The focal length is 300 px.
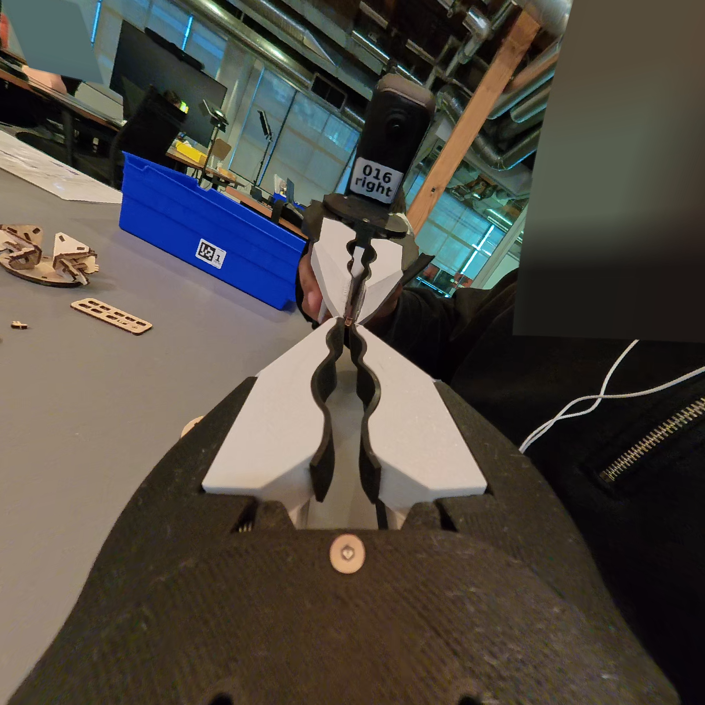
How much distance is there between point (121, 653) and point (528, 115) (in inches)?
140.10

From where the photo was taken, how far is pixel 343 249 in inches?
7.51

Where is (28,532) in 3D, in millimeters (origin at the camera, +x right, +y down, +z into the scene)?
(-128, 71, 117)

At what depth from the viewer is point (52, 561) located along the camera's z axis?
11.3 cm

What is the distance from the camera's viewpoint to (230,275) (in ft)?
1.542

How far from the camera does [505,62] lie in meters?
2.292

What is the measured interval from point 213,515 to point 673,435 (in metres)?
0.231

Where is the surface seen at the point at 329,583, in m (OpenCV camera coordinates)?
(-0.004, 0.036, 0.047)

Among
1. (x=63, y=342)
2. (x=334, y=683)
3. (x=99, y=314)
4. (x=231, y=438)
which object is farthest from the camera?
(x=99, y=314)

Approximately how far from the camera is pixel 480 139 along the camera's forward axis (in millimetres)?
3302

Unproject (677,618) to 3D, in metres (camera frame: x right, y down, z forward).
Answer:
(0.154, 0.126, 0.140)

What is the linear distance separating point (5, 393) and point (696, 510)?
1.187ft

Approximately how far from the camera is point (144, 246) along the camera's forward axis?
1.406 feet

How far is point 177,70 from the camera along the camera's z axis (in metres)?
4.490

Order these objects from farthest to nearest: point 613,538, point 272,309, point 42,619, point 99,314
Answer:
point 272,309, point 99,314, point 613,538, point 42,619

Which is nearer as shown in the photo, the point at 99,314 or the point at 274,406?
the point at 274,406

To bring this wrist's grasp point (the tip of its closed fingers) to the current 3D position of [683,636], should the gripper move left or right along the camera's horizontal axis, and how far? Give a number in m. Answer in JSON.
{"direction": "right", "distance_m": 0.153}

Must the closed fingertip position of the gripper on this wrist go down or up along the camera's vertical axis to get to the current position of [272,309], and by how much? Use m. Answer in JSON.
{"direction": "up", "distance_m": 0.055}

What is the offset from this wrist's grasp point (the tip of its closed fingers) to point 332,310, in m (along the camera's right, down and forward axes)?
(-0.011, -0.009, 0.008)

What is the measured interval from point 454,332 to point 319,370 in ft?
1.146

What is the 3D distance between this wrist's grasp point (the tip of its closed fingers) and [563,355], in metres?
0.203

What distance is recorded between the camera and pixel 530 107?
242.8cm

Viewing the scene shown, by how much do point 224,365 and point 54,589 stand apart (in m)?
0.189

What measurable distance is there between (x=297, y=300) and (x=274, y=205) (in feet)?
4.751

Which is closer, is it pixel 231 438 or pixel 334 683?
pixel 334 683

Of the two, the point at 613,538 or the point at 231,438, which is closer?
the point at 231,438

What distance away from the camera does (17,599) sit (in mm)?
102
